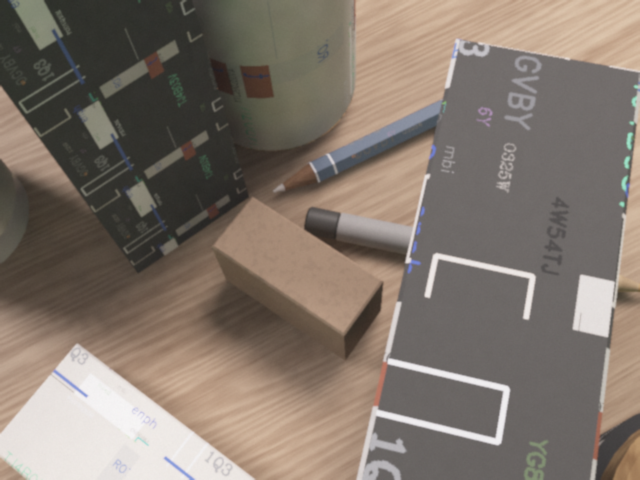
what depth is the box at 299,277 at Answer: 293 mm
How far is the point at 425,42 from me, looking through this camera? Answer: 375 mm
I want to know how far the point at 177,81 is from the camera. Answer: 253 mm
Please identify which of the point at 90,430 and the point at 115,357 is nearest the camera. Answer: the point at 90,430
What's the camera depth reading for the pencil at 364,147? Answer: 344 mm
What depth does the camera see the point at 257,234 at? Answer: 301 mm
Give me the range from the camera to the point at 281,73. Answer: 299 mm
Range to the point at 191,437? Answer: 276 mm
